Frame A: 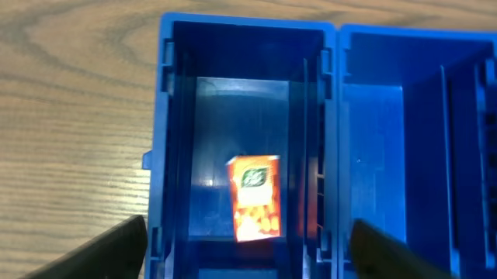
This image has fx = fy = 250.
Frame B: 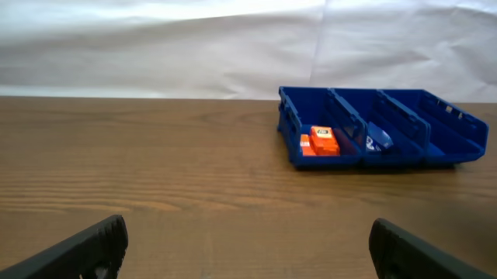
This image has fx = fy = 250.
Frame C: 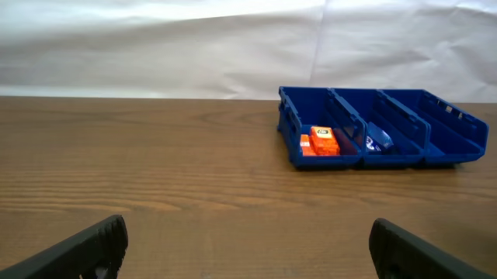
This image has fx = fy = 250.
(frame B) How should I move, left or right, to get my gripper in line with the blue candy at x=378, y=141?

Right.

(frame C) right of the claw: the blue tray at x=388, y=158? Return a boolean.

True

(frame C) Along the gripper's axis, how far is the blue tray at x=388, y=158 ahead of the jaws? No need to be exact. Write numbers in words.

Twenty-seven centimetres.

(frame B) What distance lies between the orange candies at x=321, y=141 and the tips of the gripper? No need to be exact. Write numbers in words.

Thirty-four centimetres.

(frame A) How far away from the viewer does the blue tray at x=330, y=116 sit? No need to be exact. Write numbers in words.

Thirteen centimetres.

